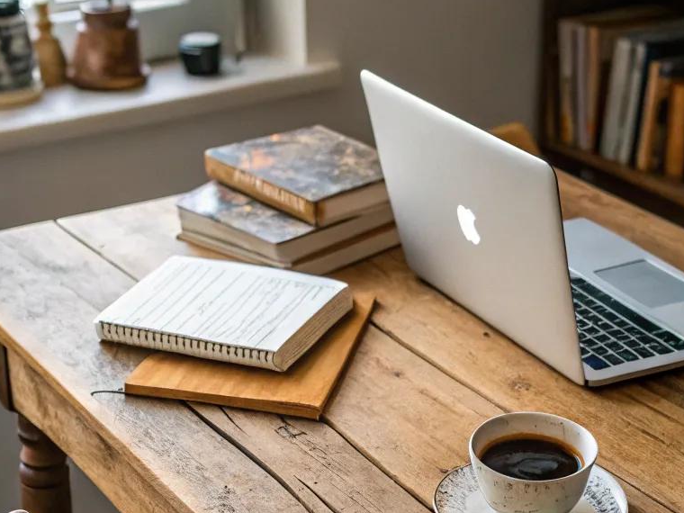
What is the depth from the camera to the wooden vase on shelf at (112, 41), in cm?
241.0
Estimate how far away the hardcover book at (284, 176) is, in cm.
185.1
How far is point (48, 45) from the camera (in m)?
2.42
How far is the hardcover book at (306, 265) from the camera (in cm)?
182.3
